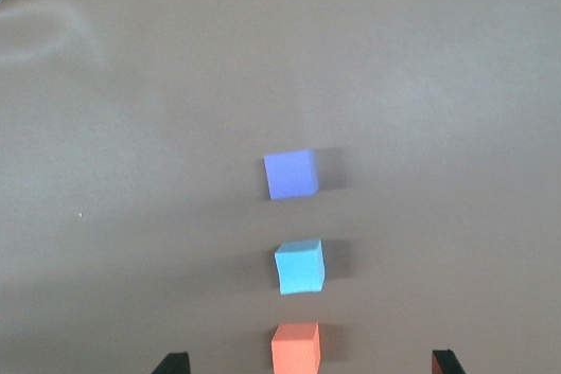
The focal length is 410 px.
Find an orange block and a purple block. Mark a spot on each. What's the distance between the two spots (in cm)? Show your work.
Orange block: pixel (295, 351), depth ≈ 58.9 cm
Purple block: pixel (291, 175), depth ≈ 54.5 cm
Offset across the image ≈ 25.0 cm
Depth offset = 58.9 - 54.5 = 4.4 cm
Straight-line distance = sqrt(offset across the image^2 + depth offset^2) = sqrt(25.0^2 + 4.4^2) = 25.4 cm
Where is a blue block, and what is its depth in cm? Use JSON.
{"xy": [299, 267], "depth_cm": 56.8}
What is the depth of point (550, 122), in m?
0.567
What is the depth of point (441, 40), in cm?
55.7
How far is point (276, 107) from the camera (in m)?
0.589
